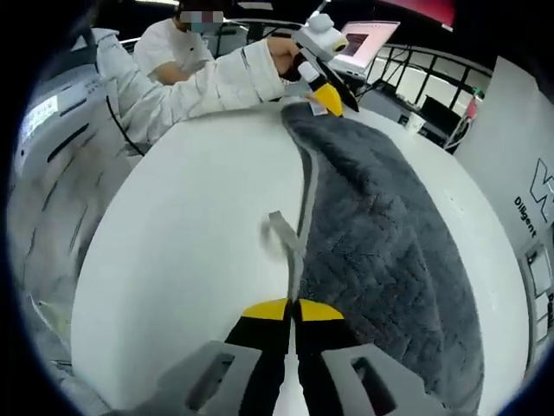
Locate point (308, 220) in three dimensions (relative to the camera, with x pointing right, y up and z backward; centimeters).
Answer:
(2.1, -0.5, -17.0)

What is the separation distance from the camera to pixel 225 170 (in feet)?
0.646

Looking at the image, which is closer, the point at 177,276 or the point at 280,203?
the point at 177,276

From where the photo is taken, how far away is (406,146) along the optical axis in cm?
41.3

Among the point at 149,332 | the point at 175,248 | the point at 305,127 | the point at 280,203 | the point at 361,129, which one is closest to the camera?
the point at 149,332

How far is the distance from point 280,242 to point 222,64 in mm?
324

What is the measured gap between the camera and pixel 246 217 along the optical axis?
0.160 meters

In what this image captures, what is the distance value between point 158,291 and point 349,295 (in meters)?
0.144

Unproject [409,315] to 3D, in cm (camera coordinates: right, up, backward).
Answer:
(10.5, -8.5, -11.3)

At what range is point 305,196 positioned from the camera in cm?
19.0

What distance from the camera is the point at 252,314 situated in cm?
8.7

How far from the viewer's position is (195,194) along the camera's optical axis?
168 millimetres

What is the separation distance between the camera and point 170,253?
0.126m

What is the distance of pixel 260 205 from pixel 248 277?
7.0cm

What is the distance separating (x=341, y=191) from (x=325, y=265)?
0.312 ft

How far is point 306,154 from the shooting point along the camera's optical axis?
0.246m

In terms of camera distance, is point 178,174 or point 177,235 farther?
point 178,174

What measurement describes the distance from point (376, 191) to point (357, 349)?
0.579 feet

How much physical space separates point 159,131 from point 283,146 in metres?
0.257

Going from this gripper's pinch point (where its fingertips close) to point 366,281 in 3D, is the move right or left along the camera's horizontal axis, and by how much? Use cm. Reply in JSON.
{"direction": "right", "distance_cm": 5.5}

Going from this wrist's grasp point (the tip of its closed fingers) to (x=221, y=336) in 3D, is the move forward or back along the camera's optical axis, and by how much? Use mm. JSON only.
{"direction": "back", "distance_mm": 31}

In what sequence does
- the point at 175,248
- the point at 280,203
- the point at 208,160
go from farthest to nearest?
the point at 208,160 → the point at 280,203 → the point at 175,248

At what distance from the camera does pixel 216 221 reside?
0.152 m

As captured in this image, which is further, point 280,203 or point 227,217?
point 280,203

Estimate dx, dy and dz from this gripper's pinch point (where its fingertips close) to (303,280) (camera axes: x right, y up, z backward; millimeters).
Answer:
(1, 7, -3)

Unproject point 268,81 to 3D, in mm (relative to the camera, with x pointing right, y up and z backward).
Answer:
(-32, 242, -268)

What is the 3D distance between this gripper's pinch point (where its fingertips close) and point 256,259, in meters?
0.041
